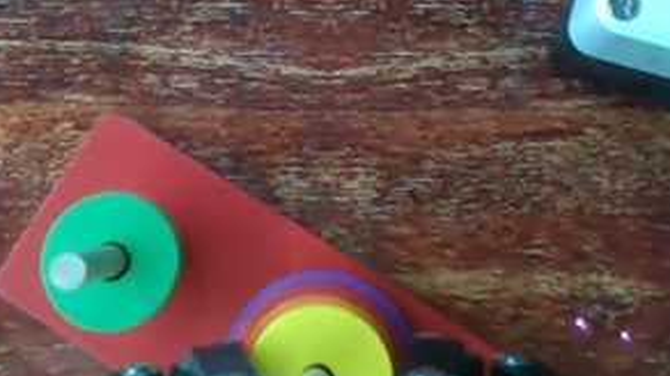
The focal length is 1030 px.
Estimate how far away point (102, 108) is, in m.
0.30
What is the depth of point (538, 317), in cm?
28.9
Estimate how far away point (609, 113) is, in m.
0.30
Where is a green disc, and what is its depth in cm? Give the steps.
Location: (113, 218)
Edge pixels: (111, 193), (111, 331)
Apparent span = 331 - 193 = 138 px
Physical span ≈ 3.3 cm
Distance from the camera = focal length · physical span / apparent span = 1030 · 3.3 / 138 = 24.6 cm
